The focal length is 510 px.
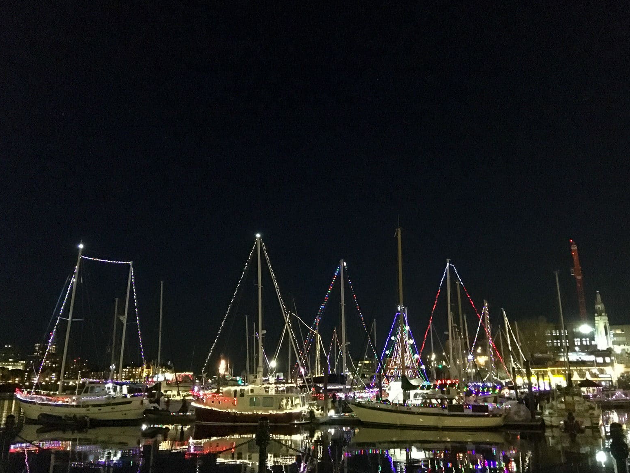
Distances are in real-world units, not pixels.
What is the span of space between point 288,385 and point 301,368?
5034mm

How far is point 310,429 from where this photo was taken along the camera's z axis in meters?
31.6

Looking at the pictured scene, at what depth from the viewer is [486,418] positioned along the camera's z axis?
104 feet

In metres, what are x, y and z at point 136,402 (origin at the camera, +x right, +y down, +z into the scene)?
(-13.74, 12.75, 38.69)

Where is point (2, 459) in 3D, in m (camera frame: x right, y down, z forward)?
(-12.29, 8.78, 19.74)

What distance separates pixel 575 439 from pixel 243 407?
65.9 ft

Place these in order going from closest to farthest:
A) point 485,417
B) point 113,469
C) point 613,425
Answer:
point 613,425, point 113,469, point 485,417

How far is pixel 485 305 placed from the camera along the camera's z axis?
2588 inches

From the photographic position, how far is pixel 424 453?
2162 cm

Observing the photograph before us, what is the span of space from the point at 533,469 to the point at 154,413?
32.5m

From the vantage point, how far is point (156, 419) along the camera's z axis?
4069 cm

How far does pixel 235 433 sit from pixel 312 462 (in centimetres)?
1271

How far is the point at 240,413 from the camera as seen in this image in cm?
3393

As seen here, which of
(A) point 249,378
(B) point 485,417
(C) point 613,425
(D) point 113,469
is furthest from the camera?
(A) point 249,378

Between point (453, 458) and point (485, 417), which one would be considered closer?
point (453, 458)

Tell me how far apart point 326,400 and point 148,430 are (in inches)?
543

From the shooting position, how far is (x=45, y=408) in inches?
1502

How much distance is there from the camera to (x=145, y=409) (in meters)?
40.1

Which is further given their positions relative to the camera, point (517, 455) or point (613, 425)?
point (517, 455)

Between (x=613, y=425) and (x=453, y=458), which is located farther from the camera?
(x=453, y=458)

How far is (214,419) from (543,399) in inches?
987

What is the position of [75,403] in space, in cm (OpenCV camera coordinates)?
(-1823, 1271, 3826)

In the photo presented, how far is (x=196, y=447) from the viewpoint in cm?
2370
